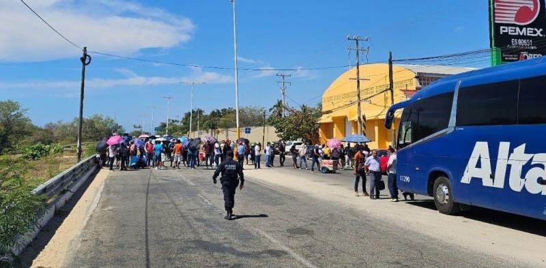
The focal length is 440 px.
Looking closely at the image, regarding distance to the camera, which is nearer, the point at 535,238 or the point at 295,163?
the point at 535,238

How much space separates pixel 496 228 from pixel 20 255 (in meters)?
8.92

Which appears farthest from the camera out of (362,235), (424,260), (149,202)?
(149,202)

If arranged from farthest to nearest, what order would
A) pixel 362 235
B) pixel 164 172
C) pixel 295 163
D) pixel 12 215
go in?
1. pixel 295 163
2. pixel 164 172
3. pixel 362 235
4. pixel 12 215

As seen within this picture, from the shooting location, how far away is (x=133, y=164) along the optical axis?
82.3ft

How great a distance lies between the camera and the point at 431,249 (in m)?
7.20

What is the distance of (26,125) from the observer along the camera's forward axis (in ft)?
230

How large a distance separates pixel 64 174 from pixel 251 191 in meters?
5.96

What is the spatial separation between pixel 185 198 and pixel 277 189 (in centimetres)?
398

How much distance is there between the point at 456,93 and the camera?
1070cm

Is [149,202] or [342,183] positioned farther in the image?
[342,183]

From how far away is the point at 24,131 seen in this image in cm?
5144

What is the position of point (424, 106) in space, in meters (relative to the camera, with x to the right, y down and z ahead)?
(4.10, -0.76, 11.96)

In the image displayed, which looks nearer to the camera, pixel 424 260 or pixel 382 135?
pixel 424 260

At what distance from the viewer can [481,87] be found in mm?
9945

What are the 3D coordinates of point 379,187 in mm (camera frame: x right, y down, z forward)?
(3326, 1668, 13836)

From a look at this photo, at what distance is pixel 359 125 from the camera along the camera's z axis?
3738 cm

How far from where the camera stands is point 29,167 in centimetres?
629

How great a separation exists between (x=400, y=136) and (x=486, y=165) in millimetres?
3681

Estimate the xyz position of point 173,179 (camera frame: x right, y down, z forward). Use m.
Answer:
(-4.26, 1.96, 18.94)

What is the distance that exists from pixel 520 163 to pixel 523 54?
18570mm

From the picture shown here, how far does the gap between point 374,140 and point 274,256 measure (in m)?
34.9

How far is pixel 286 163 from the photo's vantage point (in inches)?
1355
